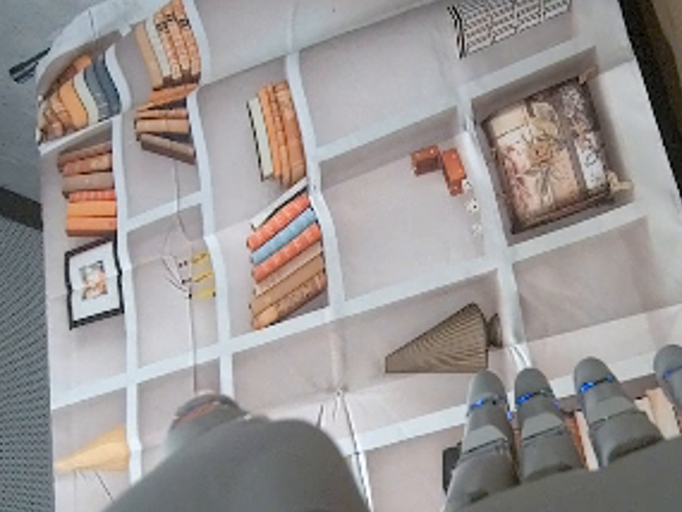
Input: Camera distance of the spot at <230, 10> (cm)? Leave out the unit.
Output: 86.9
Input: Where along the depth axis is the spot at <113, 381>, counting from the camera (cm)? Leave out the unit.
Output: 76.0
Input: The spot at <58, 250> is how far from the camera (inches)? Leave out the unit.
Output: 34.7
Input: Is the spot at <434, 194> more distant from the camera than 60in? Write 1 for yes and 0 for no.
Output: 0
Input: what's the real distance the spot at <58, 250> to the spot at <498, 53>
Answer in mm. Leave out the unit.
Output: 665
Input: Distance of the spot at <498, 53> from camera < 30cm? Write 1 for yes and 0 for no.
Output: 0
